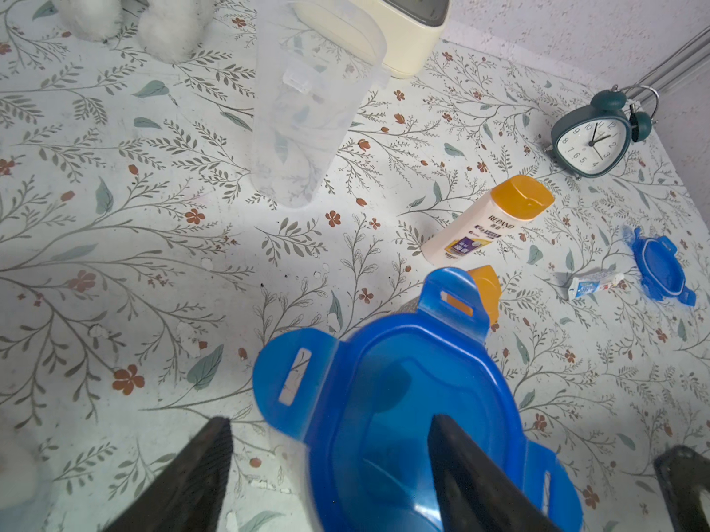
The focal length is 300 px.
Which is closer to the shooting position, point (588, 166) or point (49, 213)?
point (49, 213)

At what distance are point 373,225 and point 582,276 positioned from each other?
11.34 inches

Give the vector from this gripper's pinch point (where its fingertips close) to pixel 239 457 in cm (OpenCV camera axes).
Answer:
(-7.4, 7.4, 10.6)

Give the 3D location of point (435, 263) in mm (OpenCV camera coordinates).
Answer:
(81, -3, 315)

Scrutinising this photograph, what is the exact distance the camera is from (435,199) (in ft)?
1.149

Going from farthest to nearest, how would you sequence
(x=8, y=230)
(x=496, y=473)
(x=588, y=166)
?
1. (x=588, y=166)
2. (x=8, y=230)
3. (x=496, y=473)

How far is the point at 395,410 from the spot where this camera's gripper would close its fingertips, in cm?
2.1

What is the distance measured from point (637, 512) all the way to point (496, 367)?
33.9 centimetres

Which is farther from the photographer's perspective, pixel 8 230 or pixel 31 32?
pixel 31 32

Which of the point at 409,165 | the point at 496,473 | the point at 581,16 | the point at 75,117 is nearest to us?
the point at 496,473

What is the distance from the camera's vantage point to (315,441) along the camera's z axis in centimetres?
8.9

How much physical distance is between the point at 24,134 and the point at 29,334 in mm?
153

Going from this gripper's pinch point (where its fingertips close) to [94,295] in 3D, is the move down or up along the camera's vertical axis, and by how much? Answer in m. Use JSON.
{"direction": "up", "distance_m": 0.030}

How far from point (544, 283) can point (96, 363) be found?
0.436 m

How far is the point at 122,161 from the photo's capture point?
0.240 metres

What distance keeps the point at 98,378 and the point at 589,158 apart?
1.989 feet

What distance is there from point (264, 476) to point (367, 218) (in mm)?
250

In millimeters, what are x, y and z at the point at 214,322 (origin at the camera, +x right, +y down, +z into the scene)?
(-110, 41, 225)

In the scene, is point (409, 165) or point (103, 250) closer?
point (103, 250)

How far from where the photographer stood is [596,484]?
0.298 meters

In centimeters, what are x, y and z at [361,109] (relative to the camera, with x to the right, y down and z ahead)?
(0.7, -17.6, 35.7)

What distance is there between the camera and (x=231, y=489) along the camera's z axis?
0.065 meters

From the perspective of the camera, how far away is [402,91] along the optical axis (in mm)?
395

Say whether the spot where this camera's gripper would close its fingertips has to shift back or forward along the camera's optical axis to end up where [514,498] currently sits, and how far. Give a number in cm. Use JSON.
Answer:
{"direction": "back", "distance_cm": 3.3}

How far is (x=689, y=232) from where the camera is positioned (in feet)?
1.734

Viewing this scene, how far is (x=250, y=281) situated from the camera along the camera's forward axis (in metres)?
0.244

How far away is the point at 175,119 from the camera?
26.8cm
